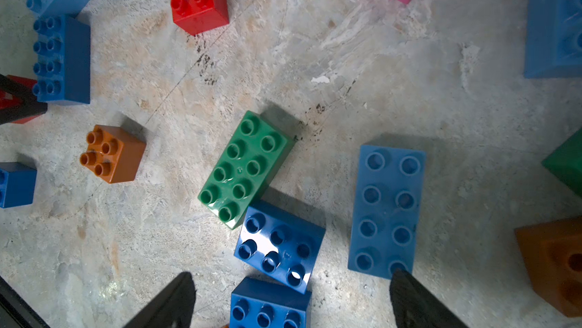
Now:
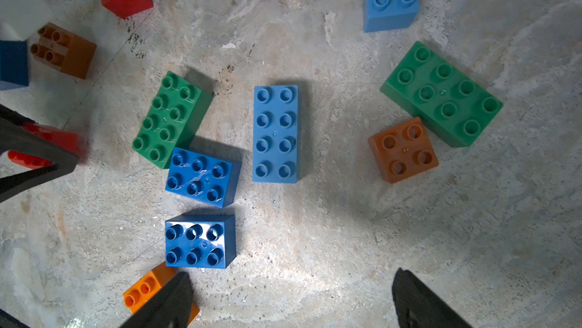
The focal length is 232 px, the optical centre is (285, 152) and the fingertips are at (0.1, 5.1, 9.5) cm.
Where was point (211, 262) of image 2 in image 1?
out of view
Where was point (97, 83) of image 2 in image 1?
[160, 108]
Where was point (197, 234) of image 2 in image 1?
[271, 321]
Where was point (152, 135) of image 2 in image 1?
[223, 188]
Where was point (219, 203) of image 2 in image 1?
[302, 289]
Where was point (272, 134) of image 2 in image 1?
[383, 214]
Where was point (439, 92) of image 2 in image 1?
out of view
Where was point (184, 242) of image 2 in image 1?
[253, 325]
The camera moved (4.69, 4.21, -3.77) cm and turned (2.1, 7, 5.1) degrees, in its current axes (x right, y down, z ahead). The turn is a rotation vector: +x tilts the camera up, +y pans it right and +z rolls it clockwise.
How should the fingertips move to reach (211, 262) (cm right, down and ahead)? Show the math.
In image 1: out of view, so can't triangulate
Depth by eye ≈ 16.5 cm
Right of the camera ≈ -5.3 cm
Down from the camera ≈ 7.3 cm
Offset = (right, down, depth) - fingertips = (-5.3, 7.3, 16.5) - (0.1, 5.1, 9.5) = (-5.4, 2.2, 7.0) cm
Is that point where the fingertips would close? no
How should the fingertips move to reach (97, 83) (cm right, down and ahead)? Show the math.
In image 1: (160, 108)
Lens distortion: small
Without the rotation = (160, 108) rotated by (-2.1, -7, -5.1) degrees = (118, 127)
Parallax in y = 127 - 83 = 44 px
Pixels from centre = 127 - 152 = -25 px
Depth = (focal length * move down - pixels from centre * move ahead) / parallax = (232 * 4.21 - (-25) * (-3.77)) / 44 = (976.72 - 94.25) / 44 = 882.47 / 44 = 20.1 cm
Right of the camera ≈ -16.4 cm
Down from the camera ≈ -5.6 cm
Offset = (right, down, depth) - fingertips = (-16.4, -5.6, 20.1) - (0.1, 5.1, 9.5) = (-16.5, -10.7, 10.6) cm
Is that point where the fingertips would close? no
